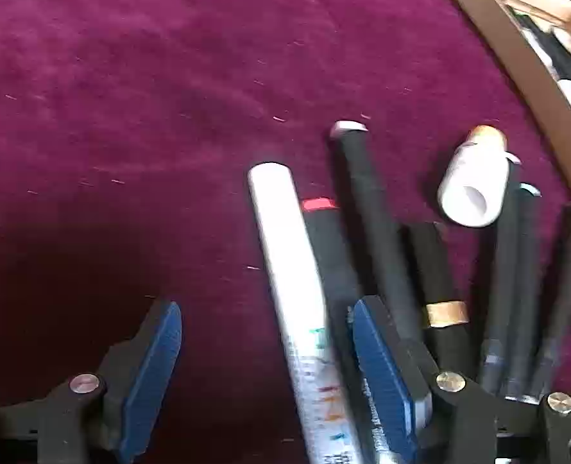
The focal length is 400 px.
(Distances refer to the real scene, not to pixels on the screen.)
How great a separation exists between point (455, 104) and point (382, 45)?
0.060m

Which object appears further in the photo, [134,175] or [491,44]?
[491,44]

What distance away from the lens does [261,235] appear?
14.9cm

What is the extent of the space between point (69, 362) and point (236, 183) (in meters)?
0.093

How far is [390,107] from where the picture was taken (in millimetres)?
202

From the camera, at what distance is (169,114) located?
0.161 m

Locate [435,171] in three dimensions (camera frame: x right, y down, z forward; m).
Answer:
(0.077, -0.030, 0.191)

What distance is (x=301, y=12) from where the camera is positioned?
0.719 ft

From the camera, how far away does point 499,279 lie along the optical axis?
155 mm

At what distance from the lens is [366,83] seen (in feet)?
0.673

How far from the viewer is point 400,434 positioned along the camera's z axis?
0.243 ft

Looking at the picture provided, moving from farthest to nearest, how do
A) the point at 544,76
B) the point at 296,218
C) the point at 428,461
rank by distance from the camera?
the point at 544,76, the point at 296,218, the point at 428,461

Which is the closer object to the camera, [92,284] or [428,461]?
[428,461]

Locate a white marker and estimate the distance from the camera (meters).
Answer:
(315, 359), 0.124 meters

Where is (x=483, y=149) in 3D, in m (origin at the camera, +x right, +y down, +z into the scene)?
(0.095, -0.038, 0.170)

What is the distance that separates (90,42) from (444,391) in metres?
0.206

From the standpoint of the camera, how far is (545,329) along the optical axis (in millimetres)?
159

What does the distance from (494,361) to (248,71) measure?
173mm
